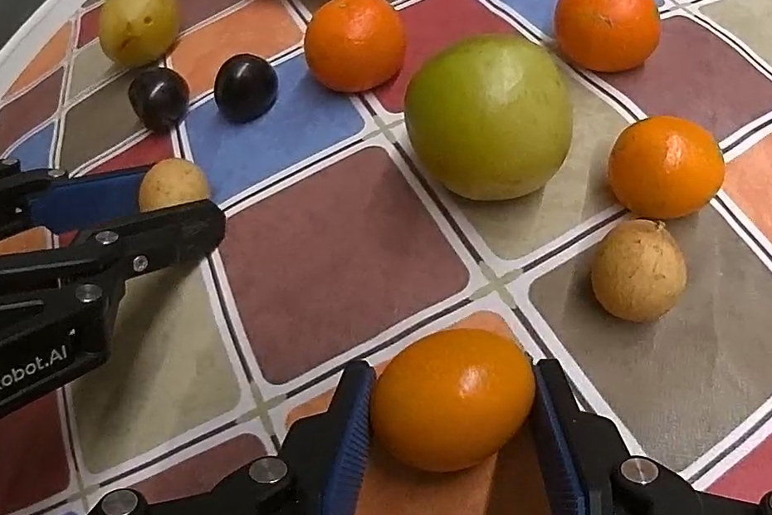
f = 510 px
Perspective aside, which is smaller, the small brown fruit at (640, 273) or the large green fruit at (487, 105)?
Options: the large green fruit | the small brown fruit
the small brown fruit
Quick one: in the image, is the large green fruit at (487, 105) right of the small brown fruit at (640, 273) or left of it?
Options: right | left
left
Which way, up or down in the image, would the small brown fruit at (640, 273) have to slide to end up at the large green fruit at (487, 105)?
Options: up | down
up
